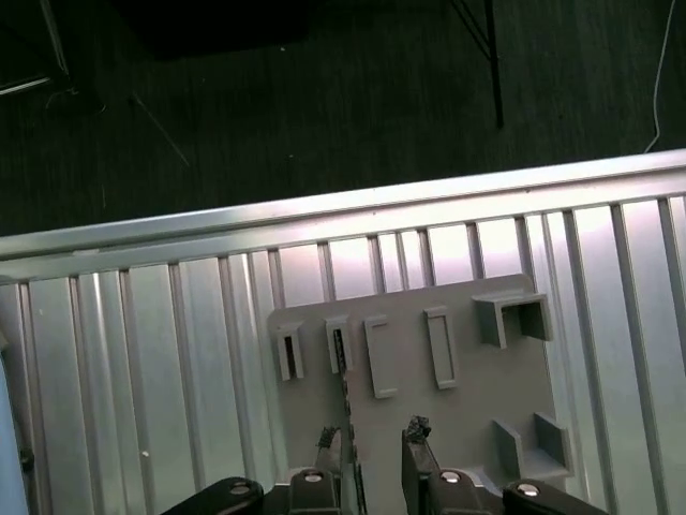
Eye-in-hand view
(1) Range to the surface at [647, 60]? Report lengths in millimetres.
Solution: 1231 millimetres.
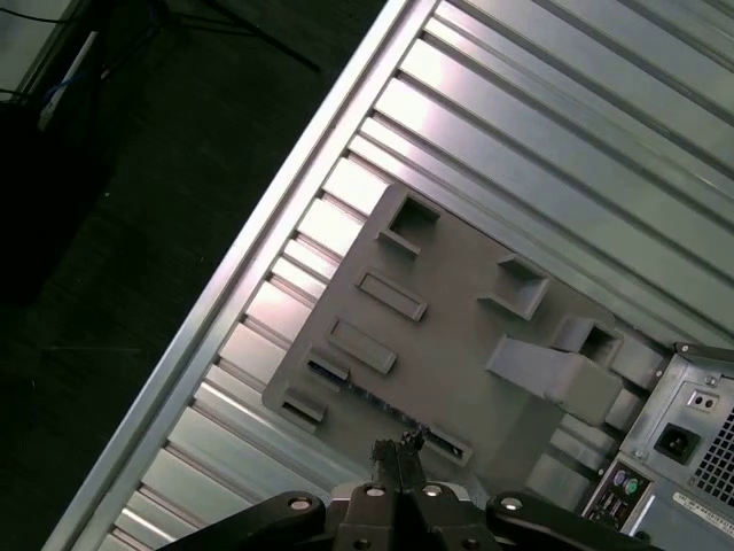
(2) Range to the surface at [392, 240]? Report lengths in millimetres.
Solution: 337 millimetres.
